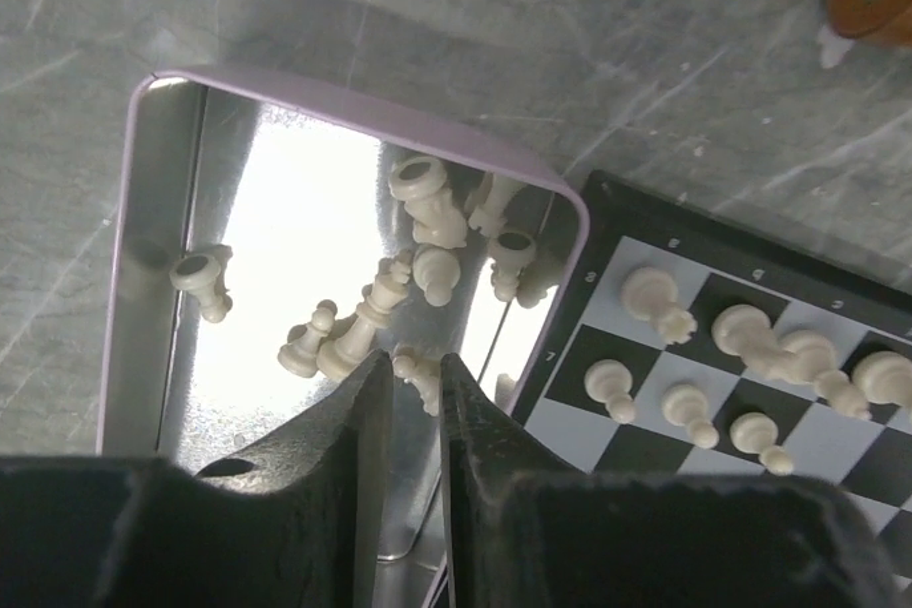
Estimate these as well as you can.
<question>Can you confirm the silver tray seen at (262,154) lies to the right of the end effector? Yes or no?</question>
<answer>No.</answer>
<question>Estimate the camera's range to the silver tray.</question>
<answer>Approx. 0.185 m.</answer>
